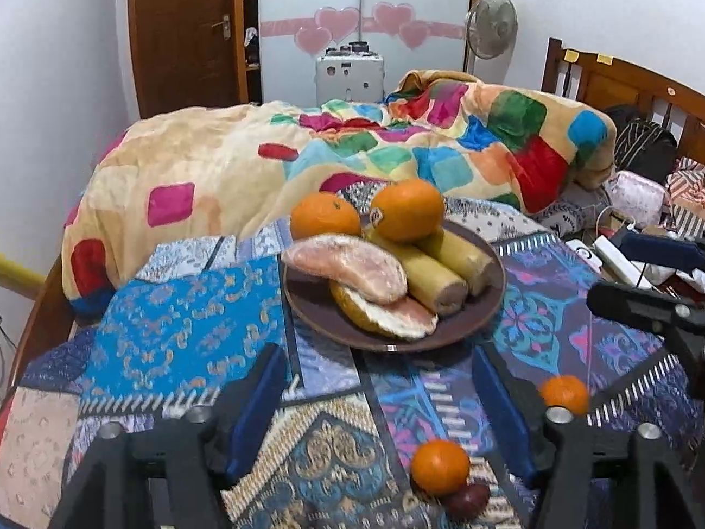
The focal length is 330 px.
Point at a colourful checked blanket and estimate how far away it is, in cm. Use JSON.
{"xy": [190, 172], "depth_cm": 52.9}
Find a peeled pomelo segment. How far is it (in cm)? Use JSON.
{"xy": [350, 261], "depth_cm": 26.1}
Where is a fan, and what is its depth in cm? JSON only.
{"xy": [492, 20], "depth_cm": 138.1}
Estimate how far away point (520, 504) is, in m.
0.144
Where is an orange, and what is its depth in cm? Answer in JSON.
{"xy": [407, 209], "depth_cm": 25.7}
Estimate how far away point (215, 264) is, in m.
0.415
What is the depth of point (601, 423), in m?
0.182
